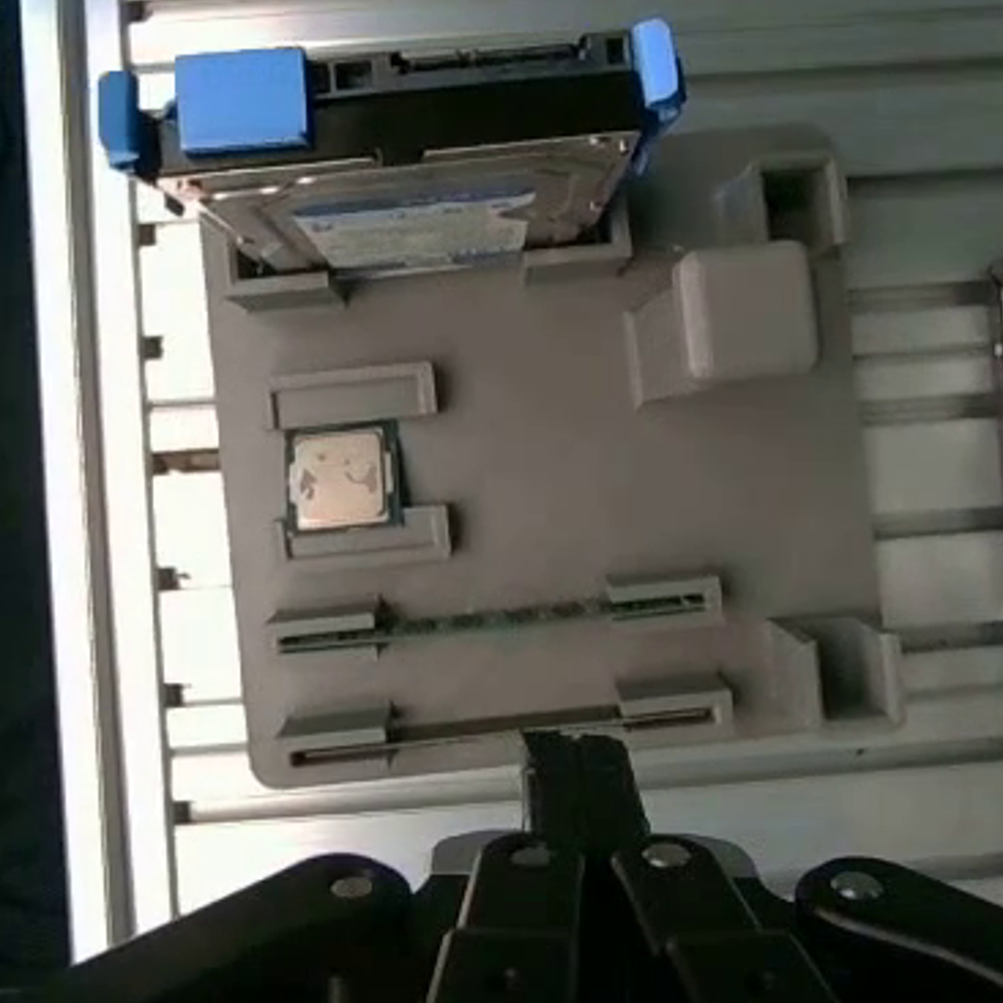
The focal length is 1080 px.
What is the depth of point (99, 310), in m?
0.374
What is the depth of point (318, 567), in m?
0.352
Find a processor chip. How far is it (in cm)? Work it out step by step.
Position in the image: (342, 471)
Edges: (287, 484), (396, 473)
Size in pixels = √((396 − 287)² + (484 − 473)²) = 110 px
Actual size ≈ 3.6 cm
Depth = focal length × actual size / size in pixels = 1080 × 3.6 / 110 = 35.3 cm
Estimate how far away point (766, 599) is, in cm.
36.7
